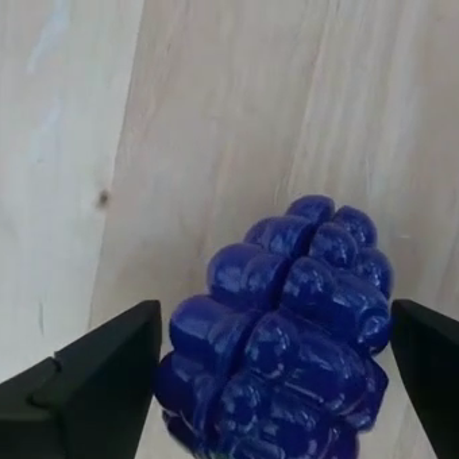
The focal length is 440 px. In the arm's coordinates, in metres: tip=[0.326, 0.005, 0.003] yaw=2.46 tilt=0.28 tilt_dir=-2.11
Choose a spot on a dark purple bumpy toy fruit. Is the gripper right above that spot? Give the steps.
Dark purple bumpy toy fruit: pixel (277, 350)
Spot straight below the gripper: (280, 323)
Gap right in the picture ≈ -0.002 m
Gap up in the picture ≈ 0.002 m
Picture right, in the arm's axes = (cos(yaw), sin(yaw)) = (cos(2.46), sin(2.46)) = (-0.777, 0.630)
Picture up, in the arm's axes = (-sin(yaw), cos(yaw)) = (-0.630, -0.777)
Move = gap right × picture right + gap up × picture up = -0.002 × (-0.777, 0.630) + 0.002 × (-0.630, -0.777) = (0.000, -0.003) m
Goal = tip + move = (0.326, 0.005) + (0.000, -0.003) = (0.326, 0.002) m
Length of the move = √(0.000² + (-0.003)²) = 0.003 m
Lined up (within 0.02 m)? 0.003 < 0.02, so yes
